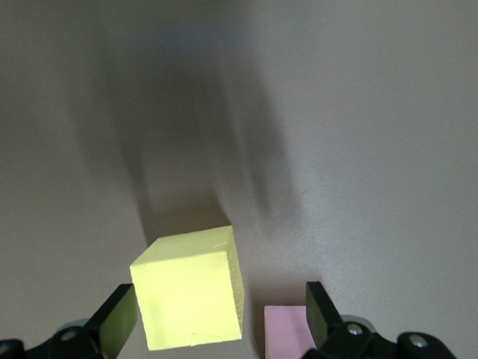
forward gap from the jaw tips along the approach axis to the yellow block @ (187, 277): 1.3 centimeters.
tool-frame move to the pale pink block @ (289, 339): 4.5 centimeters right, 5.3 centimeters down, 2.8 centimeters forward.
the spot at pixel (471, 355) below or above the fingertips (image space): Below.
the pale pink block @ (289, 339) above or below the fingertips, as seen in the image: Below.
